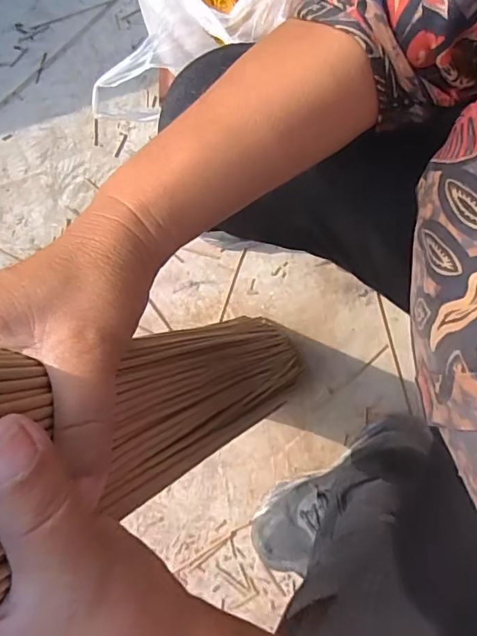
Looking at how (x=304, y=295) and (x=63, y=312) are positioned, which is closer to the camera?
(x=63, y=312)

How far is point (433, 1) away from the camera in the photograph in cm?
19.5

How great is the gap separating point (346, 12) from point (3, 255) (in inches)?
27.65

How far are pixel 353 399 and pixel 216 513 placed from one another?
23.8 centimetres

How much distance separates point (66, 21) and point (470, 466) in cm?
89.7

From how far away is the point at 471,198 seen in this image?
0.701ft

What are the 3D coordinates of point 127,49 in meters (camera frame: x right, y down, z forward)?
(-0.194, -0.465, 0.788)

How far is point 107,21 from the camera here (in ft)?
2.585

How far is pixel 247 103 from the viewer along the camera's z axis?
0.229 m

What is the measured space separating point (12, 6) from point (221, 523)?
895 millimetres

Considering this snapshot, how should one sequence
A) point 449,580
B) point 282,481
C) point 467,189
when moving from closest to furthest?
point 467,189 < point 449,580 < point 282,481

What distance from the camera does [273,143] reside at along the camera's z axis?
0.237 meters

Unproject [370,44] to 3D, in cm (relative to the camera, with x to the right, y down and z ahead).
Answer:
(6.6, -13.5, 22.5)

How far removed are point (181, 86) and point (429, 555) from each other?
0.384 metres

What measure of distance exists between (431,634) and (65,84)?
82.6 centimetres

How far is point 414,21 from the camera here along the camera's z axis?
8.20 inches

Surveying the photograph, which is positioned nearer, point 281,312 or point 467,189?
point 467,189

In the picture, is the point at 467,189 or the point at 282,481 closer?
the point at 467,189

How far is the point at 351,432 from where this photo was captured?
2.507 feet

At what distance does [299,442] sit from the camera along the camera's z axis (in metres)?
0.767

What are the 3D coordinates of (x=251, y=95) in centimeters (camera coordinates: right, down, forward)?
(0.7, -11.0, 23.0)

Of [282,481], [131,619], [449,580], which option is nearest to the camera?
[131,619]

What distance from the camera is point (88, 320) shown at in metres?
0.194
